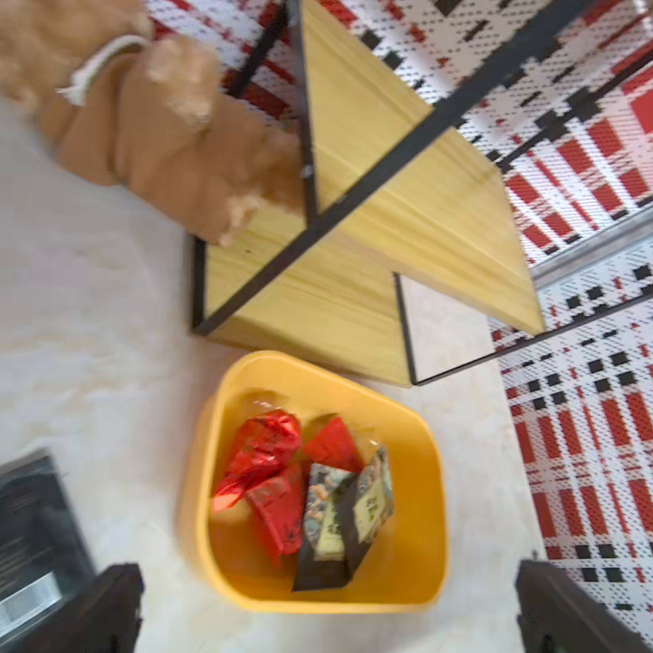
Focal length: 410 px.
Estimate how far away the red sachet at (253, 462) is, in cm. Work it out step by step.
Physical size ~ 3.9 cm
Opposite edges: (235, 436), (265, 478)
Apparent size = sqrt((265 - 235)**2 + (478 - 436)**2) = 52 px
Depth = focal length * physical size / apparent size = 410 * 3.9 / 52 = 30.8 cm
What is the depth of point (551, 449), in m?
0.684
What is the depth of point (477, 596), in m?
0.481
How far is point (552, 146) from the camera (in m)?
0.501
